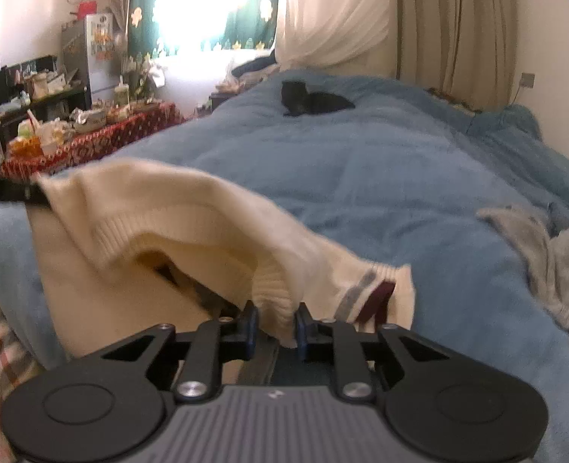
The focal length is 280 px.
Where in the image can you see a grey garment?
(551, 255)

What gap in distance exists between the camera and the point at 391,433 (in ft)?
0.137

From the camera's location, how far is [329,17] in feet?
4.590

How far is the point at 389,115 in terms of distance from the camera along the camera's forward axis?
33.18 inches

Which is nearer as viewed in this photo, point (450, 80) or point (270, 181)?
point (270, 181)

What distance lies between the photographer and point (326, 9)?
137.2cm

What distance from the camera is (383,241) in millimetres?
272

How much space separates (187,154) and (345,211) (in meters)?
0.379

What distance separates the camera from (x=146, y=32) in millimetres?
1883

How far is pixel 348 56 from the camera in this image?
4.913 feet

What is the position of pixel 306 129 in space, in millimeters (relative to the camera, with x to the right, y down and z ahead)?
(62, -283, 739)

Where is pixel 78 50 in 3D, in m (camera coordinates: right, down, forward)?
(-2.017, -1.823, 1.733)

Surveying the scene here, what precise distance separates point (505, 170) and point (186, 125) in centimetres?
108.5

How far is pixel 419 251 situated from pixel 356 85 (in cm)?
131.9

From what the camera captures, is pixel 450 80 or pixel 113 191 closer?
pixel 113 191

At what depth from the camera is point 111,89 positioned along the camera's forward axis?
2.168 meters

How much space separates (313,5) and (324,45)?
0.320 metres
